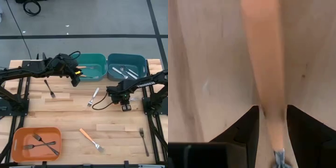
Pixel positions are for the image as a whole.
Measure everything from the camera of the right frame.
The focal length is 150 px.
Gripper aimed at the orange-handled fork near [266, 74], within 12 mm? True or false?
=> false
